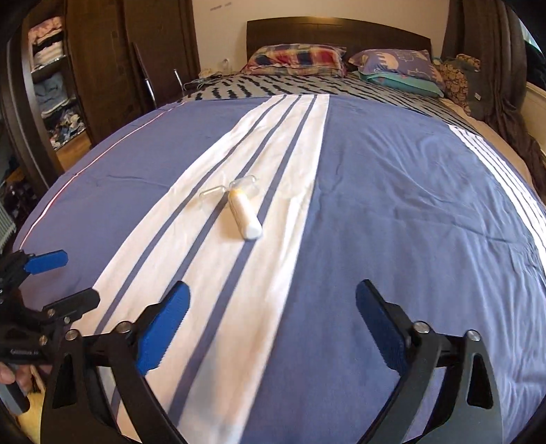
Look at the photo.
Query: Check which of the spot at (131, 85) and the spot at (394, 320) is farther from the camera.
Result: The spot at (131, 85)
Query: Tell me how far into the scene the spot at (253, 89) sits, measured from the camera. In centimetres, please. A rough figure will do.
Result: 85 centimetres
Query: Would you say the spot at (317, 133) is behind the spot at (380, 252), depth-wise, from the camera's view?
Result: Yes
